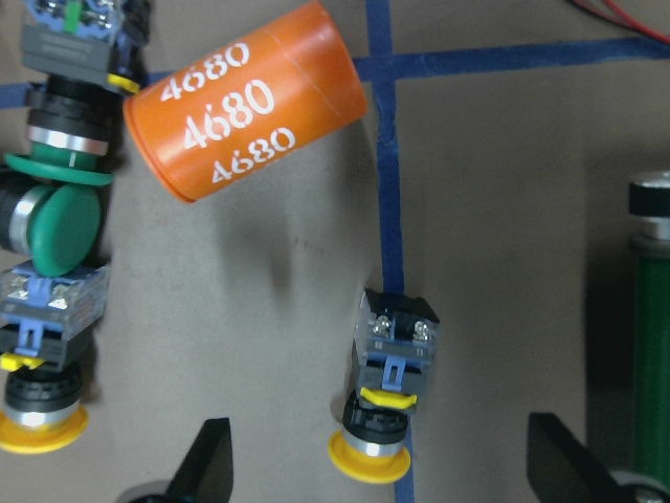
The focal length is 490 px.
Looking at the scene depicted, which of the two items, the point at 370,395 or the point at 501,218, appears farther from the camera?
the point at 501,218

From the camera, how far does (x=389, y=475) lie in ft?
0.710

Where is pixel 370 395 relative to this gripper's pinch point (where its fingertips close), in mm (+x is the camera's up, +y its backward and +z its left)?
(-3, -45, -1)

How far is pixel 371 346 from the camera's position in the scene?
0.201m

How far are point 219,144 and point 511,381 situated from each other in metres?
0.181

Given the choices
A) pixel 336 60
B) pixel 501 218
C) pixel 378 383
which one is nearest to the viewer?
pixel 336 60

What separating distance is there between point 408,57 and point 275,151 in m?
0.076

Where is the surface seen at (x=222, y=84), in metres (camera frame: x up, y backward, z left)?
(0.059, -0.168, 0.040)

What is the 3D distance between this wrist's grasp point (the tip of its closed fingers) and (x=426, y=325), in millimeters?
56

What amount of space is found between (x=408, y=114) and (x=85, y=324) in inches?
6.59

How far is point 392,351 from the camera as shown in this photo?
202mm

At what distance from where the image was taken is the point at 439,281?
232 millimetres

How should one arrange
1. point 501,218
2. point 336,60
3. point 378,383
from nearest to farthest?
point 336,60, point 378,383, point 501,218

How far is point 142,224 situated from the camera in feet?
0.724

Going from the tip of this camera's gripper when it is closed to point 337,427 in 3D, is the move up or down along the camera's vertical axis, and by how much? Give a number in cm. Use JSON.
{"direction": "down", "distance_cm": 3.1}

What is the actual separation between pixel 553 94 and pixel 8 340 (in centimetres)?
25.0

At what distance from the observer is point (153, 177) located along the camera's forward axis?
216 mm

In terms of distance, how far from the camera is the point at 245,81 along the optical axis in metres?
0.168

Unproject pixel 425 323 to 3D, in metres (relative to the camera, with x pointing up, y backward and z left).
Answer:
(-0.029, -0.202, -0.036)

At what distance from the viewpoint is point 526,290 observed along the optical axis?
0.767ft

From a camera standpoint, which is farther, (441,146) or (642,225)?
(441,146)

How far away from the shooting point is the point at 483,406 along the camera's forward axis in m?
0.248

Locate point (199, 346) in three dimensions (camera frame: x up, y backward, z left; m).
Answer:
(-0.045, -0.234, 0.067)

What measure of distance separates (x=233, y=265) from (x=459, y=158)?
114 mm

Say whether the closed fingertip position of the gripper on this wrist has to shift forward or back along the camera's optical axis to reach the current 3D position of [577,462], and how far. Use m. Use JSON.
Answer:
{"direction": "back", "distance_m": 0.045}

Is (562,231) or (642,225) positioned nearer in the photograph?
(642,225)

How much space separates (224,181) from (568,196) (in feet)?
0.509
